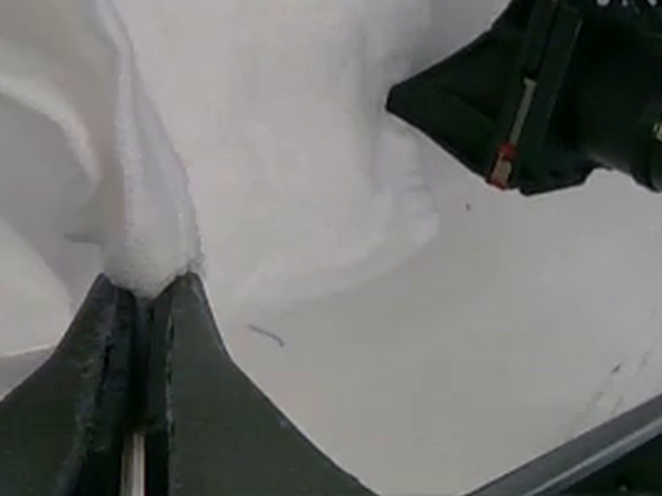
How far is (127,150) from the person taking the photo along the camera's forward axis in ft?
0.491

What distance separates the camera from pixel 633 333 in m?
0.632

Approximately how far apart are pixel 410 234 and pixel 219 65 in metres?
0.143

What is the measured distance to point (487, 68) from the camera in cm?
43.0

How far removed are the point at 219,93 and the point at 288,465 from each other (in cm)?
36.3

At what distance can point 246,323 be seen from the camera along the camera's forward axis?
0.466 metres

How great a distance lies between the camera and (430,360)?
53.8 cm

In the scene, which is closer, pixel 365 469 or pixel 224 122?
pixel 224 122

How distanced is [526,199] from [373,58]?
0.447ft

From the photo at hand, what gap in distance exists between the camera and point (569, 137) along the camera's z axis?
404mm

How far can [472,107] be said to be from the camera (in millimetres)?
440

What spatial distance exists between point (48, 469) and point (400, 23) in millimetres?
427

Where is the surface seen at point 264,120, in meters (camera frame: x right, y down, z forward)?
(-0.031, -0.060, 0.447)

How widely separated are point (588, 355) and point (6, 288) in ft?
1.196

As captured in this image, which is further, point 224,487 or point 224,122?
point 224,122

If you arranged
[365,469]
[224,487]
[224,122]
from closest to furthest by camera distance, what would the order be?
[224,487] < [224,122] < [365,469]

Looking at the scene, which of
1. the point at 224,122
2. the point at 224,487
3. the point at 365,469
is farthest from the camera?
the point at 365,469

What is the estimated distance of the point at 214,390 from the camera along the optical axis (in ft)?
0.324

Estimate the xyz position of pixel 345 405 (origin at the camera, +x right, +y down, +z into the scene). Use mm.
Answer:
(6, 79, 511)

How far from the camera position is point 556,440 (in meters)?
0.611

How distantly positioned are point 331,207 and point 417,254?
6.4 cm

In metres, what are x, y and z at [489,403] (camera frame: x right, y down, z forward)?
(0.087, 0.085, 0.572)
